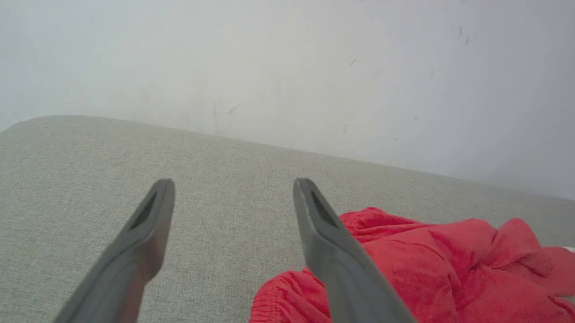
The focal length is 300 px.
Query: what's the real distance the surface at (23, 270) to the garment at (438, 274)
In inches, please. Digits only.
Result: 12
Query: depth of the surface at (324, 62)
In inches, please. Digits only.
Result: 23
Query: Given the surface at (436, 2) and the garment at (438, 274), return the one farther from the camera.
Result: surface at (436, 2)
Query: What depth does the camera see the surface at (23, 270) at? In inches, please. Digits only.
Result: 8
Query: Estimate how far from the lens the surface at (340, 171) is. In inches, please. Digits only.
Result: 17
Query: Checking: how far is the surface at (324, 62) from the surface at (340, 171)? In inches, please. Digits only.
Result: 9
